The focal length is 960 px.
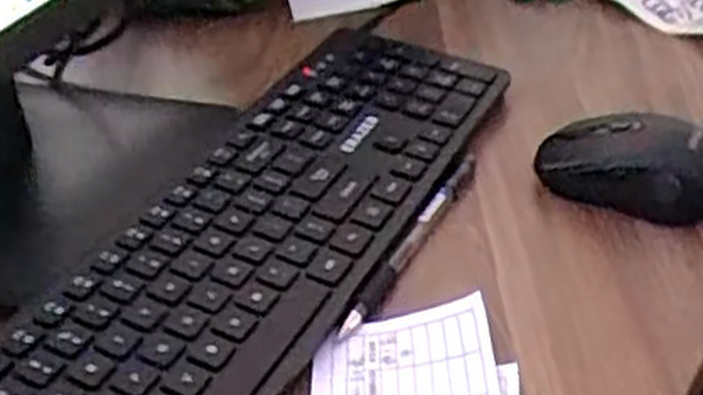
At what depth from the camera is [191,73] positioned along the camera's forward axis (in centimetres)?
71.8

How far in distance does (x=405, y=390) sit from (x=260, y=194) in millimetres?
142

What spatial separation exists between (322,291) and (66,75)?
1.225ft

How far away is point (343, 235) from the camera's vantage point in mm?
475

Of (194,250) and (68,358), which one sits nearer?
(68,358)

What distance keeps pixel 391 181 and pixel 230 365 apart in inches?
5.96

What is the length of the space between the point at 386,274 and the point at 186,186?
4.60 inches

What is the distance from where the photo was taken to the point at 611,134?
20.15 inches

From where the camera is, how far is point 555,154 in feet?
1.69

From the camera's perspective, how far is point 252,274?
449mm

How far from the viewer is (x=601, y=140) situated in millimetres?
511

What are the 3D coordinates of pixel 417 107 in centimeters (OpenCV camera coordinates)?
(3.9, -5.4, 57.6)

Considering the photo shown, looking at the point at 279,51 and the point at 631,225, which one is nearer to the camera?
the point at 631,225

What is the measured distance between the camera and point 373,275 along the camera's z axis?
0.46 metres

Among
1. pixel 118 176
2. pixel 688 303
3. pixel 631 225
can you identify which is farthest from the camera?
pixel 118 176

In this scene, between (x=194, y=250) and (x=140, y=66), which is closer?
(x=194, y=250)

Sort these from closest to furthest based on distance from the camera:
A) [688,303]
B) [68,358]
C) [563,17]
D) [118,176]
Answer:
[68,358], [688,303], [118,176], [563,17]

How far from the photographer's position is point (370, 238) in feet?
1.55

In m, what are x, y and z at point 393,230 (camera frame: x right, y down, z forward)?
(0.021, 0.016, 0.481)

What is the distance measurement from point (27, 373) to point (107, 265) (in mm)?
69

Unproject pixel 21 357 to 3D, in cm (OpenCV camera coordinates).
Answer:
(-13.9, 6.7, 40.0)

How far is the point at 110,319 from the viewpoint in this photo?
42.1cm

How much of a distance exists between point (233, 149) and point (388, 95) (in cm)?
10.7
